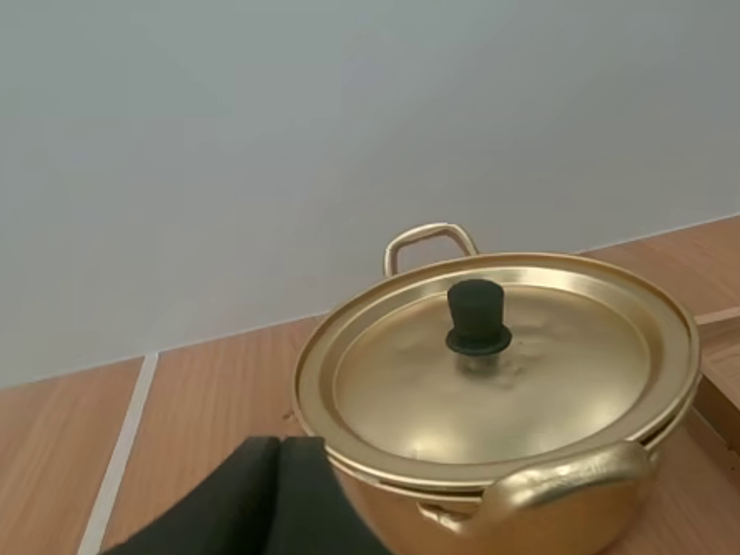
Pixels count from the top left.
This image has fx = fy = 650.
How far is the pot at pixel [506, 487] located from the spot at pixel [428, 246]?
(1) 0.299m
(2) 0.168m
1
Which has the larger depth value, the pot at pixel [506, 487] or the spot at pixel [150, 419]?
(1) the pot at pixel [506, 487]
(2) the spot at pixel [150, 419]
2
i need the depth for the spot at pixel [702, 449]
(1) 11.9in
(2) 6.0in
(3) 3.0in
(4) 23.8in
1
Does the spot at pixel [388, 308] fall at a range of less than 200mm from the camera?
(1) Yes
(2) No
2
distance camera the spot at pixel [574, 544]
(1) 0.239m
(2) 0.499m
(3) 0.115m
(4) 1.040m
1
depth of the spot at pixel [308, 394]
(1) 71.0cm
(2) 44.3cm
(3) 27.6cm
3
